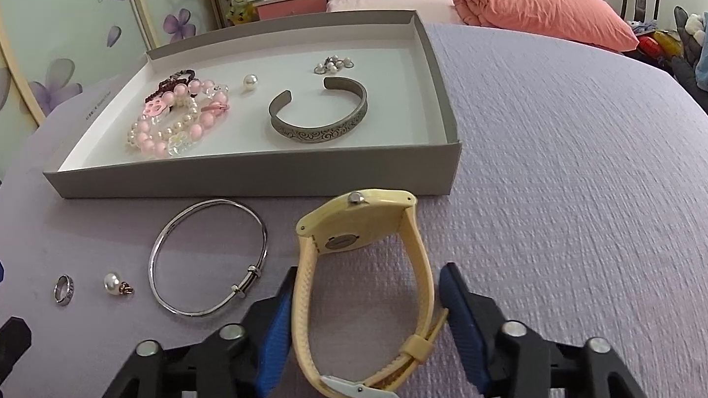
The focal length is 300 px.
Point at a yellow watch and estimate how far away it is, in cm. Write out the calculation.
Location: (358, 218)
Edge pixels: (292, 296), (434, 296)
Size in the image = 434 − 292 = 142 px
Real size ≈ 4.8 cm
Distance from the camera = focal length × real size / size in the image = 300 × 4.8 / 142 = 10.1 cm
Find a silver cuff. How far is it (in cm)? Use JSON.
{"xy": [320, 134], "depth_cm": 17.7}
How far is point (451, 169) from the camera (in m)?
0.14
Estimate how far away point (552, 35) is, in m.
0.82
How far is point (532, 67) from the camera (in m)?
0.25
